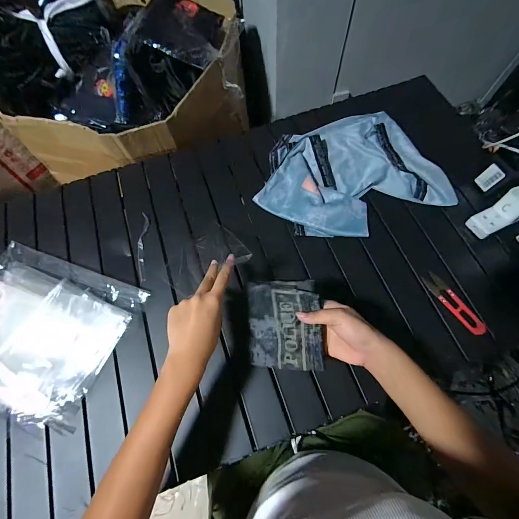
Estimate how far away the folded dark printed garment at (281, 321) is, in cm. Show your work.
Edge pixels: (287, 281), (287, 369)
Physical span: about 12.3 cm
Span in pixels = 369 - 281 = 88 px
Focal length: about 280 px
Depth = focal length * physical span / span in pixels = 280 * 12.3 / 88 = 39.1 cm
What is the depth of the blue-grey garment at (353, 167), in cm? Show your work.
Edge pixels: (258, 206), (425, 157)
Physical span: about 34.4 cm
Span in pixels = sqrt((425 - 258)^2 + (206 - 157)^2) = 174 px
Depth = focal length * physical span / span in pixels = 280 * 34.4 / 174 = 55.4 cm
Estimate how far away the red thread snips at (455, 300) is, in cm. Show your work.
Edge pixels: (426, 275), (484, 334)
Physical span: about 13.6 cm
Span in pixels = sqrt((484 - 426)^2 + (334 - 275)^2) = 83 px
Depth = focal length * physical span / span in pixels = 280 * 13.6 / 83 = 45.9 cm
